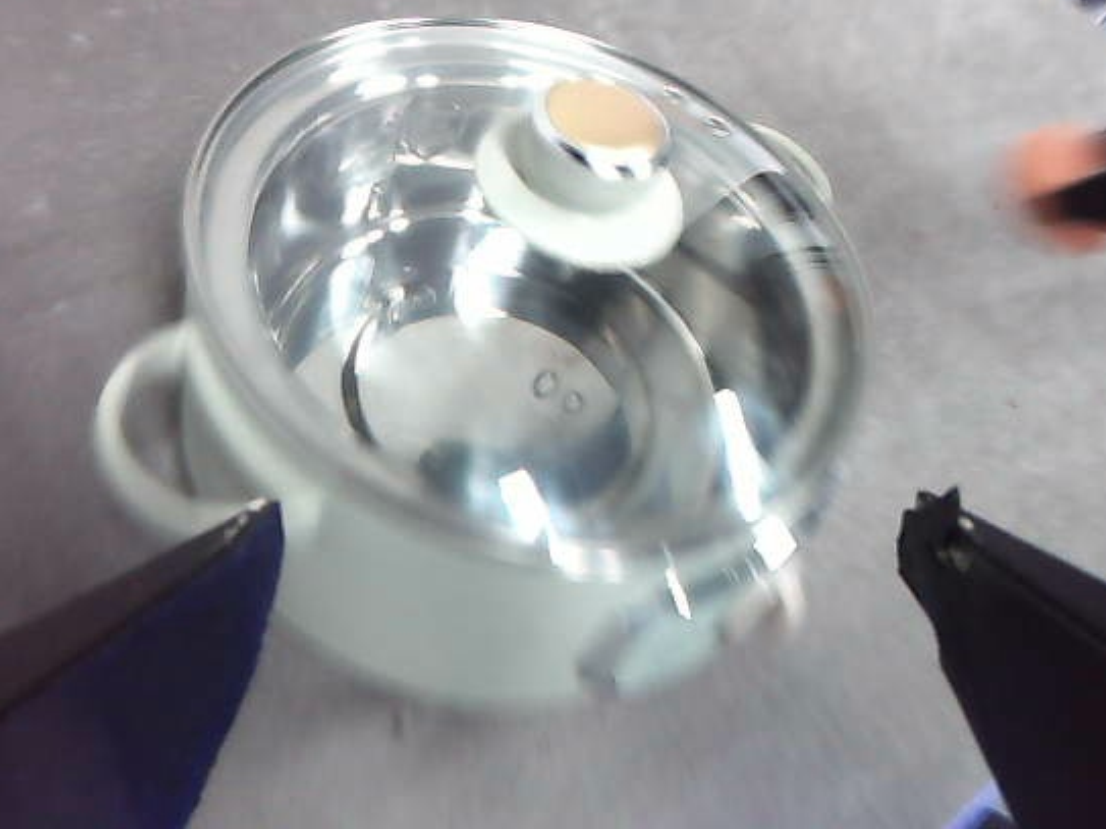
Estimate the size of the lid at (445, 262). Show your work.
Physical size ≈ 23.4 cm
Edge pixels: (192, 173), (849, 404)
Size in pixels = √((849 − 192)² + (404 − 173)²) = 696 px
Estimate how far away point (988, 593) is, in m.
0.110
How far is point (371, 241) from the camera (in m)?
0.381
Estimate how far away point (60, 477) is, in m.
0.368
